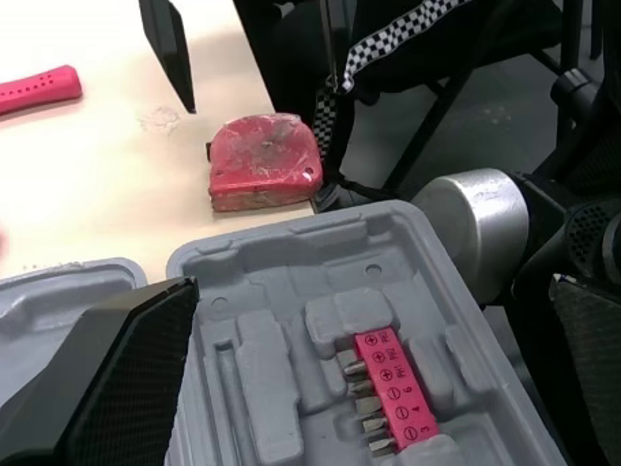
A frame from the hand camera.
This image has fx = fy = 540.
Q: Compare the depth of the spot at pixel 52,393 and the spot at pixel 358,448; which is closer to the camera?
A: the spot at pixel 52,393
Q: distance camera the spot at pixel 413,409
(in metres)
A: approximately 0.194 meters
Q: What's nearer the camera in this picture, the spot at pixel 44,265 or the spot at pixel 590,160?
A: the spot at pixel 44,265
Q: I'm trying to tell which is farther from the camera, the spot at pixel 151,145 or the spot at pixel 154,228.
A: the spot at pixel 151,145
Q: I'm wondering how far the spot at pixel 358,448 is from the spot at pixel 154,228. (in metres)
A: approximately 0.159 meters
